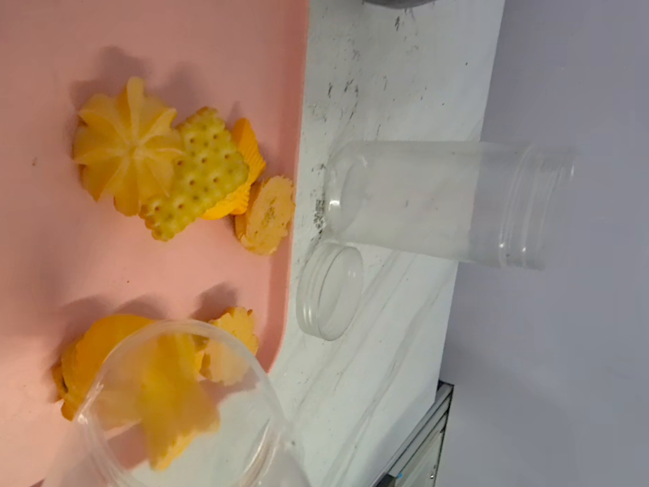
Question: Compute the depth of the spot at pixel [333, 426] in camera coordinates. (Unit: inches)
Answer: I'd estimate 17.0 in.

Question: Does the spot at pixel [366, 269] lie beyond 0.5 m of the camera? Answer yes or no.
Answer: no

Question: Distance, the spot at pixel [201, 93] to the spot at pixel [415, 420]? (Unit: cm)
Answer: Straight line: 55.3 cm.

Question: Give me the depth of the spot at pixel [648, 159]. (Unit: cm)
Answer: 62.7 cm from the camera.

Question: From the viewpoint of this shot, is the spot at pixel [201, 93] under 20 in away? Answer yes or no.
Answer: yes

